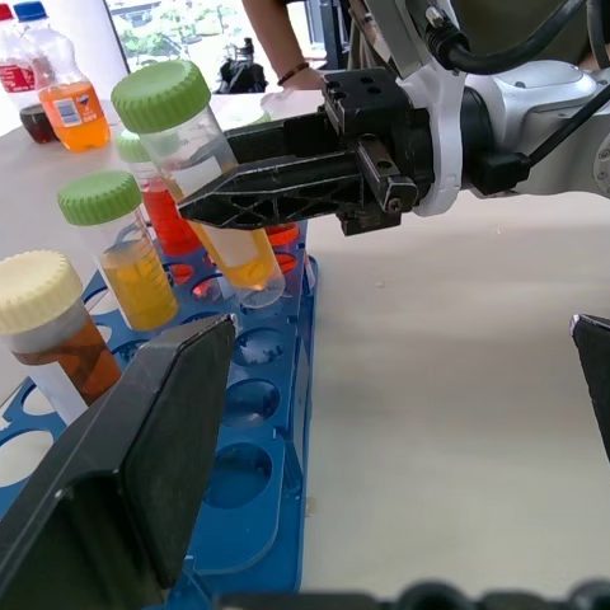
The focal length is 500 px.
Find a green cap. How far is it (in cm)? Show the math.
Pixel: (101, 197)
Endpoints: (62, 210), (136, 185)
Size in pixels = sqrt((136 - 62)^2 + (210 - 185)^2) = 78 px
Actual size: about 3.3 cm
Depth = focal length * actual size / size in pixels = 500 * 3.3 / 78 = 21.2 cm
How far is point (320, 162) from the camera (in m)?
0.207
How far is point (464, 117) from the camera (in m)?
0.220
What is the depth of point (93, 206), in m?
0.213
